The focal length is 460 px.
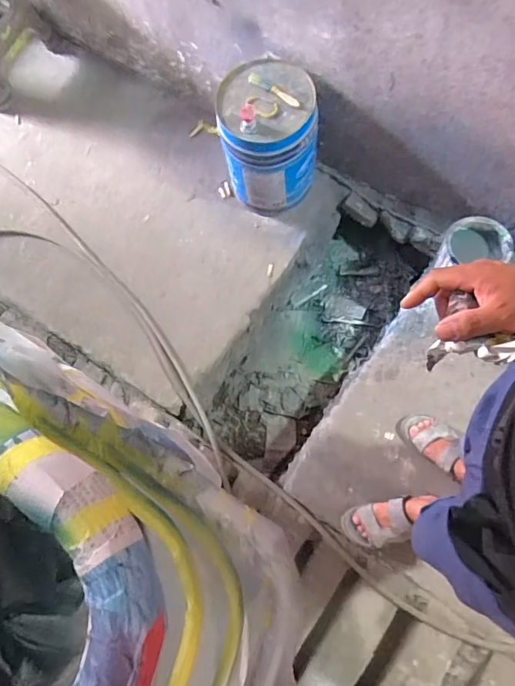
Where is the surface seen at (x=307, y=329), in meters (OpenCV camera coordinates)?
(0.184, -0.050, 1.689)

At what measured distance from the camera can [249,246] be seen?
1.54 m

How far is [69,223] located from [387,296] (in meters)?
1.20

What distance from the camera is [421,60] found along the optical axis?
1.13 m

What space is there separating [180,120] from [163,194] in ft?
1.37

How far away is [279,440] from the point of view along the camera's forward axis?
1.57 meters

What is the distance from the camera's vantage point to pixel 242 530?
18.52 inches

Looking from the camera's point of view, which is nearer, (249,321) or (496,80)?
(496,80)

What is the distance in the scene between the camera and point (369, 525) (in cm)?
117.4

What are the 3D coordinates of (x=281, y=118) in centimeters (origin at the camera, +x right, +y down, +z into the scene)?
(6.7, -62.0, 128.8)

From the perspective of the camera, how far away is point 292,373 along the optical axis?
1664mm

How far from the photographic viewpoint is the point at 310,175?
144.4cm

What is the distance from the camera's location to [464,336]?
423 millimetres

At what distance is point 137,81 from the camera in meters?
1.77

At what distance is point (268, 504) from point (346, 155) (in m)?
1.14

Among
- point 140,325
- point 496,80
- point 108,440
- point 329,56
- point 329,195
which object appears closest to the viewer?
point 108,440

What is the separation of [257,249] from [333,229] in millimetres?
430

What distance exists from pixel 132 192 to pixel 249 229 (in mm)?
425

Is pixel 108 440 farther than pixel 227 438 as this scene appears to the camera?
No

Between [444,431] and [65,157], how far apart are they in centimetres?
156.2

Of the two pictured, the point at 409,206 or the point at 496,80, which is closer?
the point at 496,80

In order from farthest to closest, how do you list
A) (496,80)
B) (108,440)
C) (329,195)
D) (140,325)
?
(329,195)
(140,325)
(496,80)
(108,440)

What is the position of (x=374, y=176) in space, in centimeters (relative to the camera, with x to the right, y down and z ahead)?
(39.8, -56.5, 157.6)
